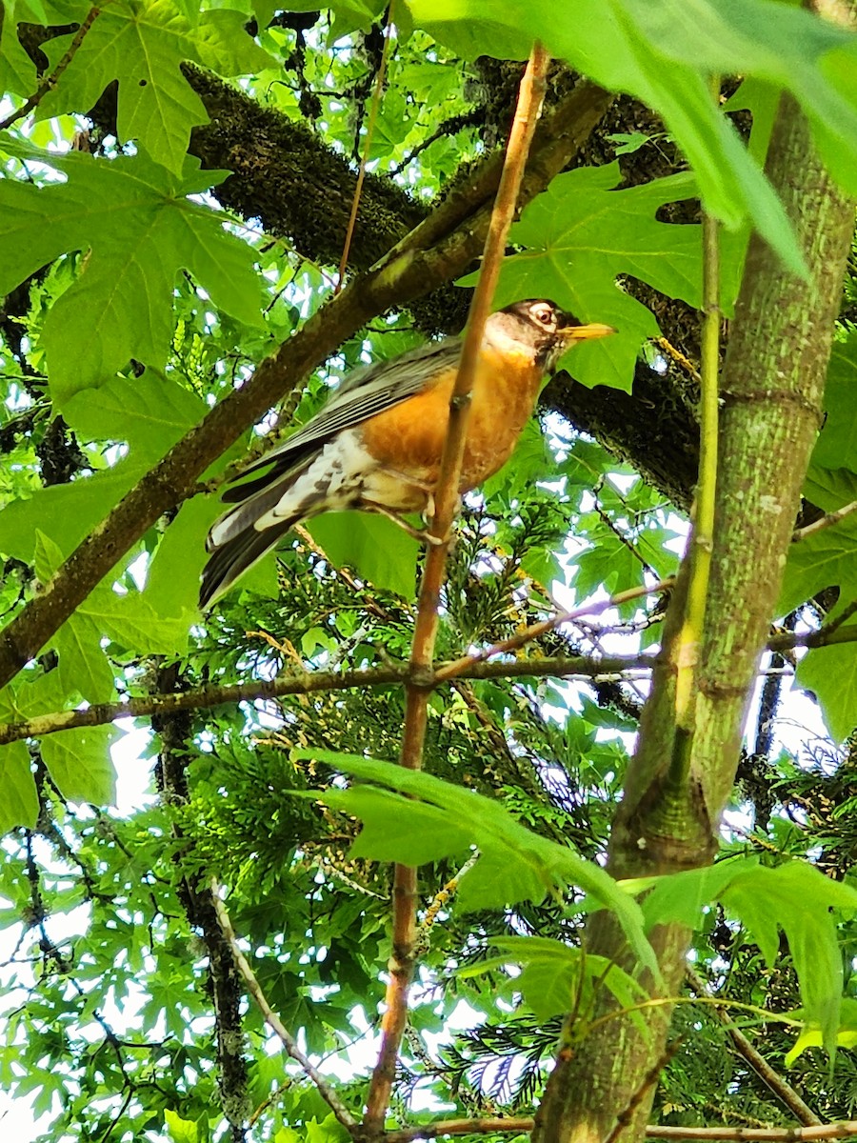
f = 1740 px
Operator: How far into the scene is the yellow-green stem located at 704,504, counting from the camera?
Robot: roughly 908 millimetres
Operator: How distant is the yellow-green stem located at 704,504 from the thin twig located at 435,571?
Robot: roughly 161 millimetres
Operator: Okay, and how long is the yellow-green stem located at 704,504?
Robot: roughly 370 millimetres
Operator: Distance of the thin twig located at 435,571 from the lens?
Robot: roughly 979 millimetres
